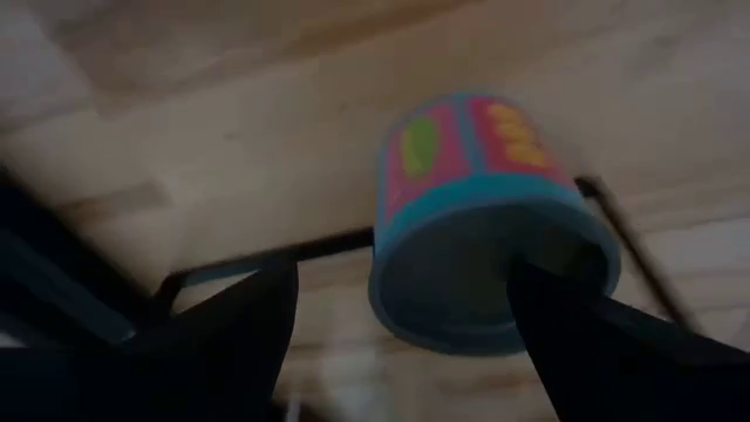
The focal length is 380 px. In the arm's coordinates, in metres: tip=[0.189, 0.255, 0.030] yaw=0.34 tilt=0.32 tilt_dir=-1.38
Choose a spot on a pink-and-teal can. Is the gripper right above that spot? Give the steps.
Pink-and-teal can: at (486, 223)
Spot straight below the gripper: (412, 280)
Offset right in the image ~ 0.018 m
Offset up in the image ~ 0.022 m
Image right, in the arm's axes = (cos(yaw), sin(yaw)) = (cos(0.34), sin(0.34)) = (0.943, 0.333)
Image up, in the arm's axes = (-sin(yaw), cos(yaw)) = (-0.333, 0.943)
Move = offset right * image right + offset up * image up = 0.018 * (0.943, 0.333) + 0.022 * (-0.333, 0.943) = (0.010, 0.027) m
New position = tip + move = (0.189, 0.255) + (0.010, 0.027) = (0.199, 0.282) m
Length of the move = sqrt(0.010**2 + 0.027**2) = 0.029 m
Lined up (within 0.02 m)? 0.029 >= 0.02, so no
